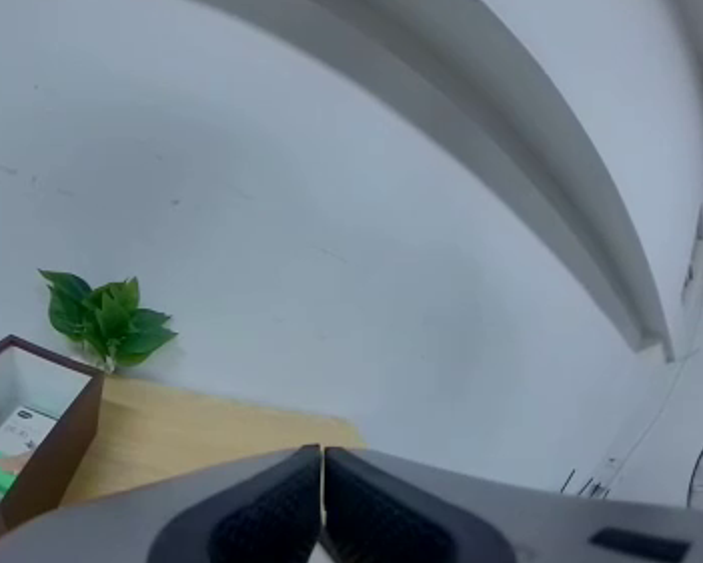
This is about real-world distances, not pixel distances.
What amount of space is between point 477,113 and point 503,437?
3.290ft

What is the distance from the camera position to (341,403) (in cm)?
61.4

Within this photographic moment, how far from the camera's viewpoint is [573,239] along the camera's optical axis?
846 millimetres

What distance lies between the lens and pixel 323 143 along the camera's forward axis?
19.03 inches

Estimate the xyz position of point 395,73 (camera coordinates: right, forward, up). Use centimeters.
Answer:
(8.7, 50.5, 38.6)

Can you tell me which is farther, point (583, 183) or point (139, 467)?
point (583, 183)

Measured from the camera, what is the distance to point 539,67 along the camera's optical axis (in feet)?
1.407

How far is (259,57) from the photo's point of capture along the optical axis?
1.343 ft

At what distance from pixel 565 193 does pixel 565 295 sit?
12.86 inches

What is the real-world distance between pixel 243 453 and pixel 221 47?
62.6 cm

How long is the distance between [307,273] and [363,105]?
314mm

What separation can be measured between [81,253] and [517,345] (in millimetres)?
1040

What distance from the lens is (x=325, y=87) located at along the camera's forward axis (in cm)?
46.2

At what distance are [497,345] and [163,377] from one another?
0.799 meters

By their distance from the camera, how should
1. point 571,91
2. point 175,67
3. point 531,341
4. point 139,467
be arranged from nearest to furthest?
point 139,467
point 175,67
point 571,91
point 531,341

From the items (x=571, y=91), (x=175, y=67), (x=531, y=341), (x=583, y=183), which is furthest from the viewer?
(x=531, y=341)

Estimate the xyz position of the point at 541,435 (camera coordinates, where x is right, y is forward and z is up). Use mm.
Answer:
(812, 1085, -633)

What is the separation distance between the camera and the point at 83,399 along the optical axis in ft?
0.734

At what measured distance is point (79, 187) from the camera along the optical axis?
0.340 metres

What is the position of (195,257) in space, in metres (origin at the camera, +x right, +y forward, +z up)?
(-0.244, 0.438, 0.040)

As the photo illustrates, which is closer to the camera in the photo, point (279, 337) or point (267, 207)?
point (267, 207)

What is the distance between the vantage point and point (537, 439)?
1078 mm

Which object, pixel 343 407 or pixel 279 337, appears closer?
pixel 279 337
